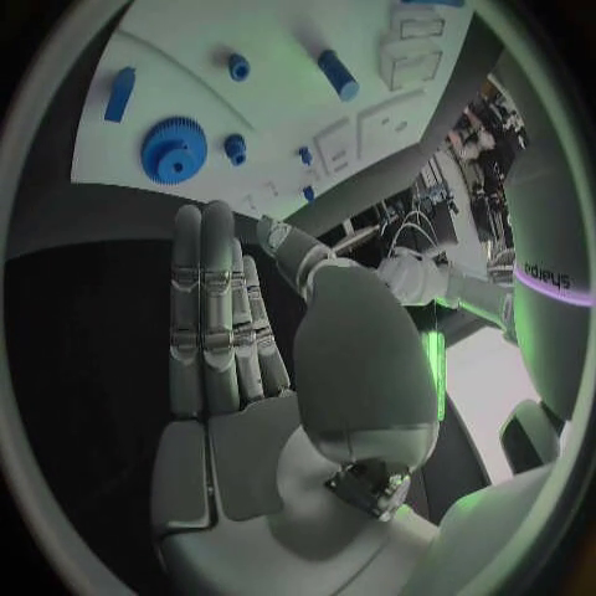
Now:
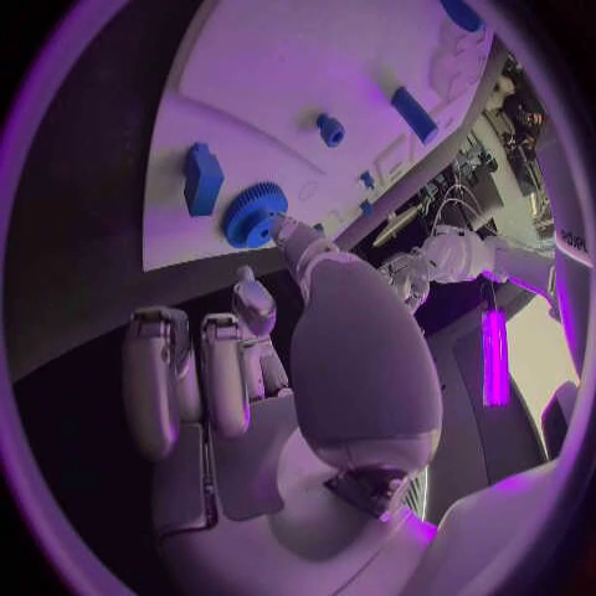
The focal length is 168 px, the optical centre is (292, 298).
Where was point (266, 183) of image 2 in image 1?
[185, 118]
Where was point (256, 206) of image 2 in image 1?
[173, 137]
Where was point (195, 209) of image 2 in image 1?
[108, 115]
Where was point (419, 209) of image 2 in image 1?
[376, 229]
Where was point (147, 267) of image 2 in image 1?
[73, 179]
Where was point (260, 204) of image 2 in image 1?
[177, 135]
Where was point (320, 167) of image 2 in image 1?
[246, 119]
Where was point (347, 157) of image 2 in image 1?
[276, 118]
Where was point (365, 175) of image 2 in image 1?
[303, 151]
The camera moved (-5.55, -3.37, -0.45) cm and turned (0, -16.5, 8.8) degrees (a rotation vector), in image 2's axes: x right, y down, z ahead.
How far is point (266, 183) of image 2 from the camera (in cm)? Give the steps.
In image 1: (185, 118)
Lens distortion: too large to triangulate
Depth by eye ≈ 11.9 cm
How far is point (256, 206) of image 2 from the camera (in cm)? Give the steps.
In image 1: (173, 137)
Lens distortion: too large to triangulate
Depth by eye ≈ 12.0 cm
